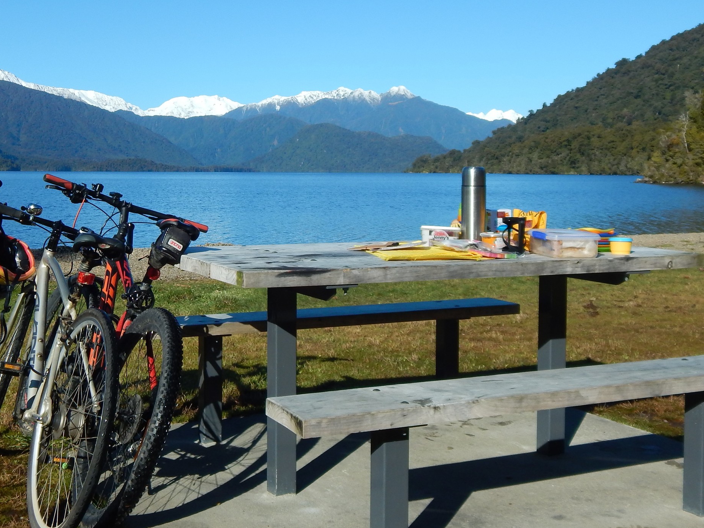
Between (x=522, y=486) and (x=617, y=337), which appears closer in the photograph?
(x=522, y=486)

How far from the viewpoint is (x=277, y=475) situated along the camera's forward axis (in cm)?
386

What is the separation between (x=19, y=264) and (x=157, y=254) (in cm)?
74

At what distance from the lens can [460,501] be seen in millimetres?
3853

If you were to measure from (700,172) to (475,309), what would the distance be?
80.7 m

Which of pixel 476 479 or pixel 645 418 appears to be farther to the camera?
pixel 645 418

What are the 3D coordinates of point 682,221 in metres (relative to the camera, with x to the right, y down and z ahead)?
(15.02, -1.92, 36.85)

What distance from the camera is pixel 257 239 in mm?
32735

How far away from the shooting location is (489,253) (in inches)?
154

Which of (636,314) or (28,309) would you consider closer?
(28,309)

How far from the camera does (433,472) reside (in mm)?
4252

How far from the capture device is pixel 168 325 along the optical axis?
3216mm

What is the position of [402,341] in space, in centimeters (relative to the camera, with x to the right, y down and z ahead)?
(52, 80, 829)

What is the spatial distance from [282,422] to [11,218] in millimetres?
1837

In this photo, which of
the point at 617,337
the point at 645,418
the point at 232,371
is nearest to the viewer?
the point at 645,418

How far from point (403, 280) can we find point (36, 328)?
1.67 metres

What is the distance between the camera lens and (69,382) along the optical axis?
345cm

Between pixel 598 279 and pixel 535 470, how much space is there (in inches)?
45.2

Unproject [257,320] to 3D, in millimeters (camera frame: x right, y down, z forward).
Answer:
(-579, 344, 4906)

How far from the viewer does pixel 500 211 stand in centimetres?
452

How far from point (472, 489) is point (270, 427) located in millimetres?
1065

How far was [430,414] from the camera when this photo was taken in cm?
294

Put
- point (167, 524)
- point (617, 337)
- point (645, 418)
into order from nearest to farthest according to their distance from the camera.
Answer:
point (167, 524)
point (645, 418)
point (617, 337)
